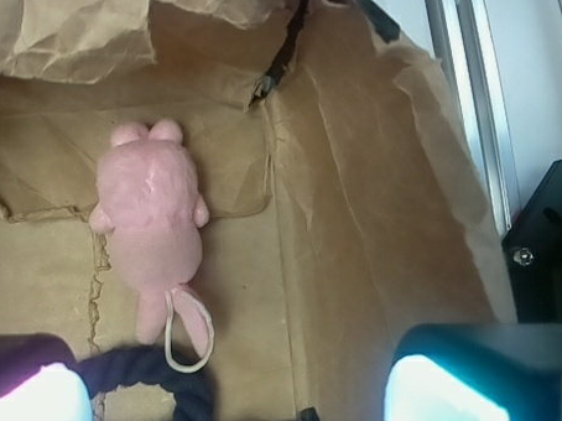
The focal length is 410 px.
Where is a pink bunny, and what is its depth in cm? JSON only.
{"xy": [151, 213], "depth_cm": 15.6}
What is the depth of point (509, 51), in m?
0.24
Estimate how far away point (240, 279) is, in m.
0.19
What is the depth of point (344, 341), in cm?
17.2
